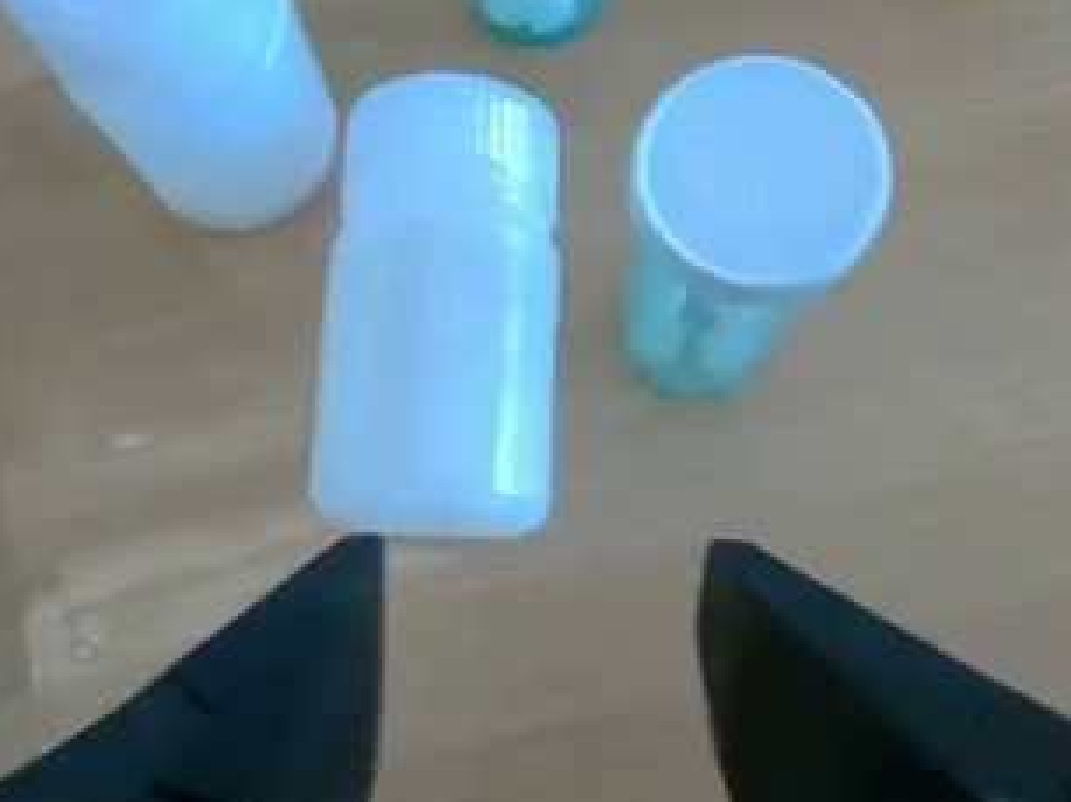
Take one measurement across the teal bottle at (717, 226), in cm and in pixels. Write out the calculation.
Real size ~ 2.5 cm
Endpoints: (632, 222), (876, 234)
Apparent size = sqrt((876 - 632)**2 + (234 - 222)**2) = 244 px
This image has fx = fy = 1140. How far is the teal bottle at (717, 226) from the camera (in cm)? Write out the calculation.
Distance from the camera = focal length * real size / apparent size = 1140 * 2.5 / 244 = 11.7 cm
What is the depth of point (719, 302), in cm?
12.3
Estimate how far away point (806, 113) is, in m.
0.119
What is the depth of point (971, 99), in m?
0.179
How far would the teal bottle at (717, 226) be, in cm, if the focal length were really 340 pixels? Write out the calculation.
Distance from the camera = focal length * real size / apparent size = 340 * 2.5 / 244 = 3.5 cm
